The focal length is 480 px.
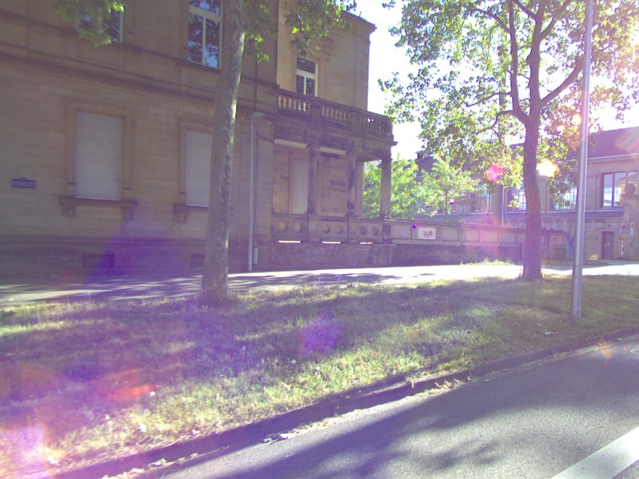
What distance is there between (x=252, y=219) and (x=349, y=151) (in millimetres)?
4557

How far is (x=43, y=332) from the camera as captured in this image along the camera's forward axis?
5.99 m

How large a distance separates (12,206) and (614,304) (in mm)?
13292

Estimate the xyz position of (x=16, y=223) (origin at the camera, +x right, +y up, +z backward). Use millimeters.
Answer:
(-6729, 333, -11512)

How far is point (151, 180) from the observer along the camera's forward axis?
42.9 feet

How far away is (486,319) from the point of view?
7399 mm

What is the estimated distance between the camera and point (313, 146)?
16.1 m

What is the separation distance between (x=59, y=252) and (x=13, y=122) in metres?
2.93

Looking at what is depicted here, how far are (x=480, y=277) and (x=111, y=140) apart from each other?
10542 mm

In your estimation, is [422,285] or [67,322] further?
[422,285]

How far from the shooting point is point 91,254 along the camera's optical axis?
12518 mm

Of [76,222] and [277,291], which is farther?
[76,222]

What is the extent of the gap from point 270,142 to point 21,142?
6.28 m

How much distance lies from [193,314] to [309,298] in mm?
2400

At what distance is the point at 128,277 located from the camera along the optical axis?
38.9 feet

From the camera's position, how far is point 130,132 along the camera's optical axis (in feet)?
41.9

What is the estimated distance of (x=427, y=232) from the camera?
64.2 feet

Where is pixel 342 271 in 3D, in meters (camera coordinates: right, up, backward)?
(0.75, -0.95, -14.77)

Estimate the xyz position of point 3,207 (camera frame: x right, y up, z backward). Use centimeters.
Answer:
(-692, 67, -1137)

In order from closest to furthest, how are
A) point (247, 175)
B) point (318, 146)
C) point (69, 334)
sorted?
point (69, 334), point (247, 175), point (318, 146)

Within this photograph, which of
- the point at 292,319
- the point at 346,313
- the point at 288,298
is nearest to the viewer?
the point at 292,319

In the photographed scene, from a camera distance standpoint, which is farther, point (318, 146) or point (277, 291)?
point (318, 146)

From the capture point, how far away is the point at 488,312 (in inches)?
321
